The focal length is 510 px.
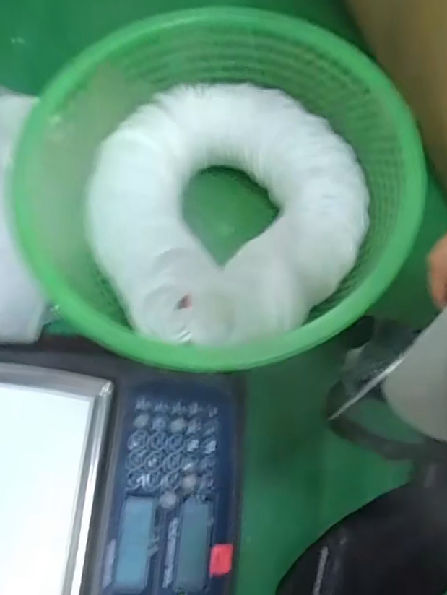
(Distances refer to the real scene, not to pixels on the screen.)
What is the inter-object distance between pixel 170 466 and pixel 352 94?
469 millimetres

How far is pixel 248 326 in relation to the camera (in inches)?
21.15

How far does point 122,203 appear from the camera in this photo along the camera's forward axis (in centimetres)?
61.2

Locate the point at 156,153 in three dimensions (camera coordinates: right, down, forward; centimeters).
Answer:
(-7.8, -16.9, 62.4)

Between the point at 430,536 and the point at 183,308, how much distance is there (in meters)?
0.335

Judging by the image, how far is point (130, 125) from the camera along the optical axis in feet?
2.018

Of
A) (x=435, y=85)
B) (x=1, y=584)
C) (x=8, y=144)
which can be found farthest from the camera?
(x=8, y=144)

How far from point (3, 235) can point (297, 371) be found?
1.196ft

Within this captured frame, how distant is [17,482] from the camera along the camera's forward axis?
47.0 centimetres

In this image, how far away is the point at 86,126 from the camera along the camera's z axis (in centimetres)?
65.1

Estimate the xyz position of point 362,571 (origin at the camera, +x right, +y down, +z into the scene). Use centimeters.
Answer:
(13.4, 26.5, 46.6)

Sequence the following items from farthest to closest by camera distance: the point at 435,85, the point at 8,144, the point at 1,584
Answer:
the point at 8,144
the point at 435,85
the point at 1,584

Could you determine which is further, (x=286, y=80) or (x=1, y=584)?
(x=286, y=80)

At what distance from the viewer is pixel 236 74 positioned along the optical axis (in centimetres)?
69.0

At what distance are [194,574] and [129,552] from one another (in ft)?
0.215

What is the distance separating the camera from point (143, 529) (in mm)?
462

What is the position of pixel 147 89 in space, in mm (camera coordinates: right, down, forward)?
(-97, -269, 694)

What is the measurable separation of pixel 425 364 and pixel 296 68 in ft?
1.418

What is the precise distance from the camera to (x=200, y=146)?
0.635 m

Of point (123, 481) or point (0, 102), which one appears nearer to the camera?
point (123, 481)

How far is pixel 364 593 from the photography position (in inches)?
18.17

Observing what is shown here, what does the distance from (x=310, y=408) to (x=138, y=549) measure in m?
0.252
